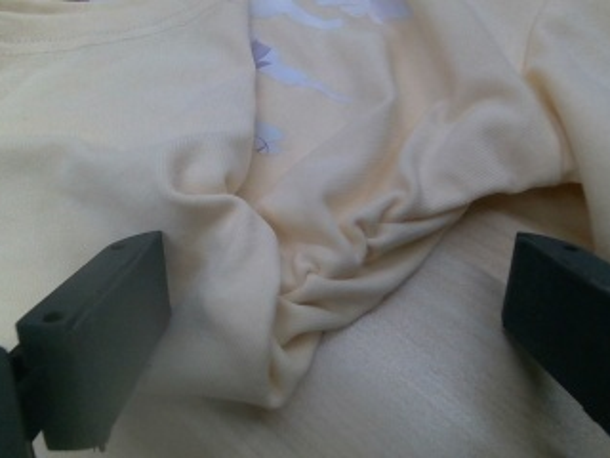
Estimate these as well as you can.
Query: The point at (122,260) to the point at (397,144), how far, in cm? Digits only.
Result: 8
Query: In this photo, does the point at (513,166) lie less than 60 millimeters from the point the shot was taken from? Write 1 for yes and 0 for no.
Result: 0
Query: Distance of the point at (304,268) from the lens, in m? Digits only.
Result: 0.09
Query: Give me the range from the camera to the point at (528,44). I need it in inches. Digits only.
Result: 5
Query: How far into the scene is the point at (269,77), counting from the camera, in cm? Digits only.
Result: 14
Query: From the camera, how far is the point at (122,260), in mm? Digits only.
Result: 73
